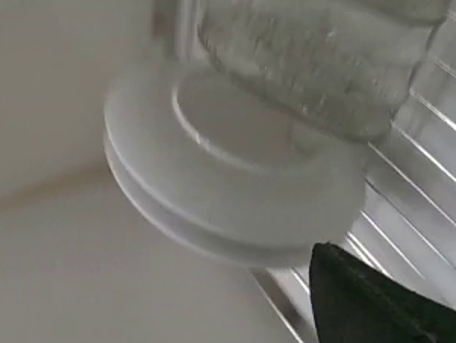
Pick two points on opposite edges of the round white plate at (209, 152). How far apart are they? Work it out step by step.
Actual size ≈ 18.7 cm
Edges: (108, 100), (350, 222)
Apparent size = √((350 − 108)² + (222 − 100)²) = 271 px
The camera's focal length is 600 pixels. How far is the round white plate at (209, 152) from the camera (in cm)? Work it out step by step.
Depth = focal length × actual size ÷ apparent size = 600 × 18.7 ÷ 271 = 41.4 cm
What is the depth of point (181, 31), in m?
0.702
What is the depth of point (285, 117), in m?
0.420
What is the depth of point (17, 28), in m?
0.604
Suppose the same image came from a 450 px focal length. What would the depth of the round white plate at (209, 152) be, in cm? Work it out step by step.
Depth = focal length × actual size ÷ apparent size = 450 × 18.7 ÷ 271 = 31.1 cm
